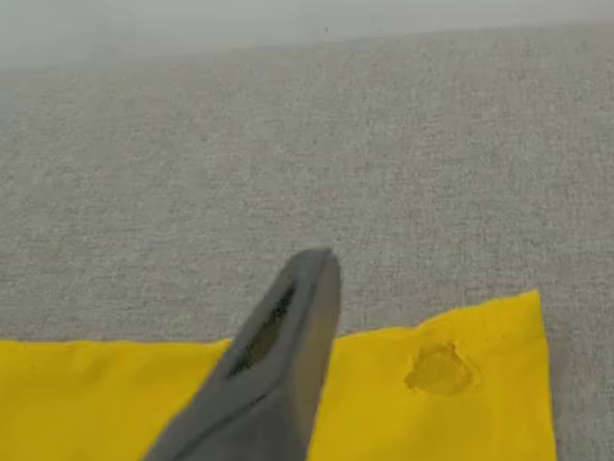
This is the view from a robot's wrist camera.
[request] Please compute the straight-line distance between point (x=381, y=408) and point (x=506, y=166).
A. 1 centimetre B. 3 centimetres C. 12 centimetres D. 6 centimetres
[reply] C.
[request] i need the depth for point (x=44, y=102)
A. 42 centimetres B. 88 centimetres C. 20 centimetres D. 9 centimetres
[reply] A.
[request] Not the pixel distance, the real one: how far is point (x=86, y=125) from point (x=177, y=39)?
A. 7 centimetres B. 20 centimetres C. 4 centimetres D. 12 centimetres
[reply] B.
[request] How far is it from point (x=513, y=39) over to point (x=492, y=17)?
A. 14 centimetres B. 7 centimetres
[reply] A.
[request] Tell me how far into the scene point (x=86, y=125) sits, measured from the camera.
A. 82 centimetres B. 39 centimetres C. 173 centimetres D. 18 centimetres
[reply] B.
